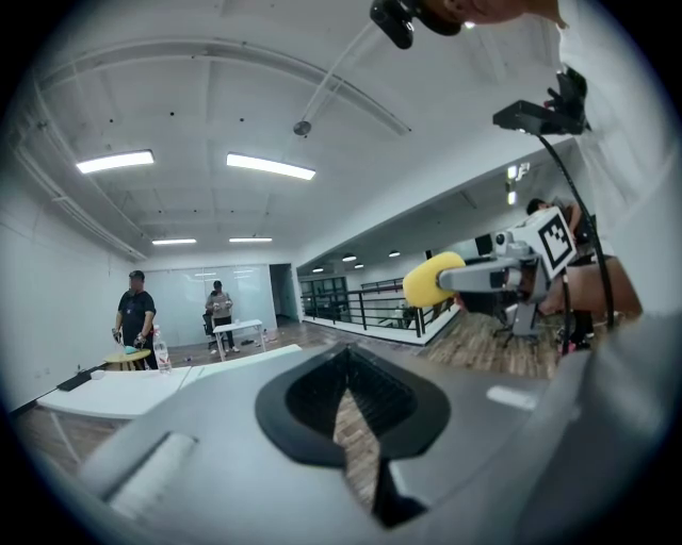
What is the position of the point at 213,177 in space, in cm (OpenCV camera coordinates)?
(-253.1, -181.9, 244.0)

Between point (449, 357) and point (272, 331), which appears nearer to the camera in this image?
point (449, 357)

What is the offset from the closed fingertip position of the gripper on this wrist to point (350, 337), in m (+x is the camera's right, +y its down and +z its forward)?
(0.184, 1.386, 3.021)

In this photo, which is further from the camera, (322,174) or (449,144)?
(322,174)

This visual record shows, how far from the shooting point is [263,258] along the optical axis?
525.2 cm

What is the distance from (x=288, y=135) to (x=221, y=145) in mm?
1111

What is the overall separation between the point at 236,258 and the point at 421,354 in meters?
5.549

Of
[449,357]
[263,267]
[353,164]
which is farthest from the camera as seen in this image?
[263,267]

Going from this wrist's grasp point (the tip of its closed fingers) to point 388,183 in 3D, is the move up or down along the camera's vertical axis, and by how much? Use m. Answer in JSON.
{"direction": "up", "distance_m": 1.491}

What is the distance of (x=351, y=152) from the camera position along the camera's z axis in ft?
8.643

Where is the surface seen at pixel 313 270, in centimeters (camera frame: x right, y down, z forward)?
(-92.8, 9.4, 546.9)

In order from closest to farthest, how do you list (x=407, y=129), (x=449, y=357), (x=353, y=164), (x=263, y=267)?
(x=449, y=357) < (x=407, y=129) < (x=353, y=164) < (x=263, y=267)

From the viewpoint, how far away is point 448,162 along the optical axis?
5.507 ft

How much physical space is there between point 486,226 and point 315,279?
658.9cm

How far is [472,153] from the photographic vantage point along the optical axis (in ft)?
4.646

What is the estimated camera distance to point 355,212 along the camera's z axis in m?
3.185

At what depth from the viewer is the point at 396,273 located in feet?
21.984

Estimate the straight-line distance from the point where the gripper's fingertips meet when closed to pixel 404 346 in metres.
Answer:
2.609

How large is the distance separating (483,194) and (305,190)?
234.03 inches

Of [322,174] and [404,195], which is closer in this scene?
[404,195]

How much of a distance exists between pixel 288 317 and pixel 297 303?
3.595 ft

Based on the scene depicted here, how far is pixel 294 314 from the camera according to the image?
5.812 meters

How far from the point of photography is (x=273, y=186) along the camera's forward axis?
3.296 metres

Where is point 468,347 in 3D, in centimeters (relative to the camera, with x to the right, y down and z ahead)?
(167.3, 104.5, 164.6)

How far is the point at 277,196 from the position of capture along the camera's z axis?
12.149 feet

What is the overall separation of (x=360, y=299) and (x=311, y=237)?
2.484 metres

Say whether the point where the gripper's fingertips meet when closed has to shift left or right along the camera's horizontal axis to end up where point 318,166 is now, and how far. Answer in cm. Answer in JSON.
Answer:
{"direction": "left", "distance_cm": 46.5}
